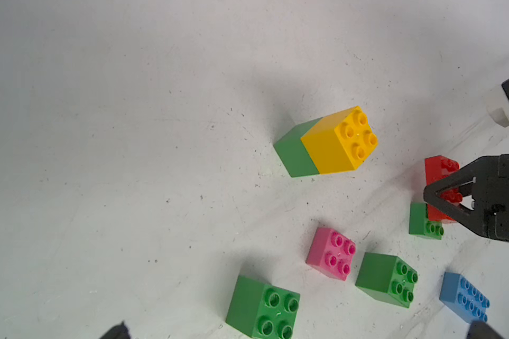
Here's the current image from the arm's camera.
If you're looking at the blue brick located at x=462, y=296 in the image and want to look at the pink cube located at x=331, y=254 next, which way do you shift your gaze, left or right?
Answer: Left
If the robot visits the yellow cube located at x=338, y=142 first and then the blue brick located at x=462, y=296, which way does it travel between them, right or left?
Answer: Right
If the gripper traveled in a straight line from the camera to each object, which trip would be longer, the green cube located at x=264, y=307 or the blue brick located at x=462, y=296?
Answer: The blue brick
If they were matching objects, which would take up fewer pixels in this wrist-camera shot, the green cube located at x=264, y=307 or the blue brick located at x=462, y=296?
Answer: The blue brick
